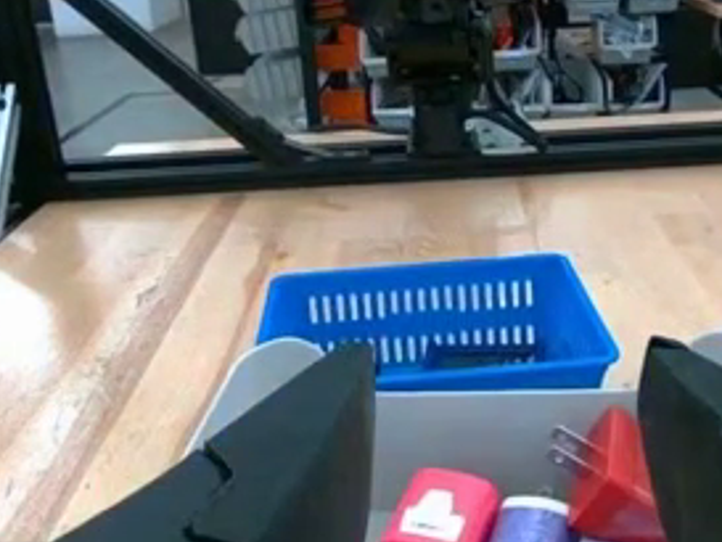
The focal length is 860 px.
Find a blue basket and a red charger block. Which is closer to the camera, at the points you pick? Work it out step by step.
Blue basket: at (485, 321), depth ≈ 43.8 cm
Red charger block: at (450, 501), depth ≈ 30.1 cm
Compare the depths: 30.1 < 43.8
Closer to the camera: red charger block
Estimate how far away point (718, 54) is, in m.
3.622
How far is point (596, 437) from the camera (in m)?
0.315
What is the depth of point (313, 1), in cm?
255.7
